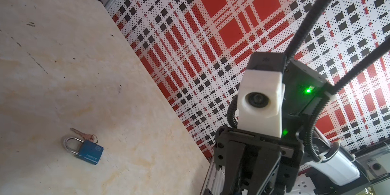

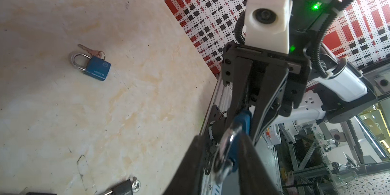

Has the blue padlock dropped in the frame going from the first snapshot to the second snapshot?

no

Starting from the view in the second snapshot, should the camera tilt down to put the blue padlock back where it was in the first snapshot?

no

